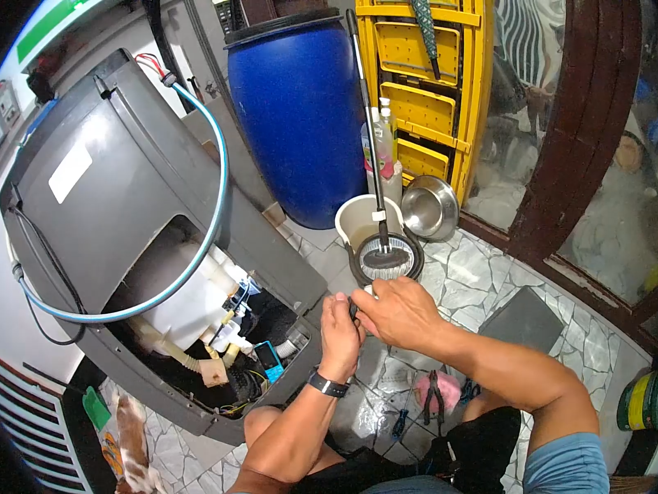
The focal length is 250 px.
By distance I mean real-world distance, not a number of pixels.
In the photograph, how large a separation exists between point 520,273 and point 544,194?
0.400 meters

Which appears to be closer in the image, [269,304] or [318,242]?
[269,304]

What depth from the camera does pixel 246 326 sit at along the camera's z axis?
70.7 cm

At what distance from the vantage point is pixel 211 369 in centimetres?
50.8

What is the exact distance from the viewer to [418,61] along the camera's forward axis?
2.126 feet

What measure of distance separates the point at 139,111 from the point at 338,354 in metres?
0.566

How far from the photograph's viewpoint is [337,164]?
946mm

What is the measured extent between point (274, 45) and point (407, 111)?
0.557 meters

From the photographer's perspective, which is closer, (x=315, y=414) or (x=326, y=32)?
(x=315, y=414)

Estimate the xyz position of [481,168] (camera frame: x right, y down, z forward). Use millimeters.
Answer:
(869, -455, 1213)

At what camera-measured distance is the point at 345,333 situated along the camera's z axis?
34.5 centimetres

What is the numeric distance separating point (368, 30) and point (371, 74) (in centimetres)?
19.1

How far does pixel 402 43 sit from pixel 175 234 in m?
0.885

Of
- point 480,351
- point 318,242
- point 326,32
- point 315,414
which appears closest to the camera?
point 480,351

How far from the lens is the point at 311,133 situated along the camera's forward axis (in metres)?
0.821

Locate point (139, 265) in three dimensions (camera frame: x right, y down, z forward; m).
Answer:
(-0.422, 0.043, 0.443)

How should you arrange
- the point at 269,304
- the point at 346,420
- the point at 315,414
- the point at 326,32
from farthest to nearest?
the point at 269,304 → the point at 346,420 → the point at 326,32 → the point at 315,414

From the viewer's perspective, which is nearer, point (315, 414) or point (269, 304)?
point (315, 414)

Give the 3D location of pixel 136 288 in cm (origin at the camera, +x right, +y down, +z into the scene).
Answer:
(-42.1, 9.2, 42.9)

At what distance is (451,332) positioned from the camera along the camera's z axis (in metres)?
0.304

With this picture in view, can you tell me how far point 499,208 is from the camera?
1041mm

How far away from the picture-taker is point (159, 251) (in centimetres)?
46.3

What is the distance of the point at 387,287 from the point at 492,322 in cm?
75.0
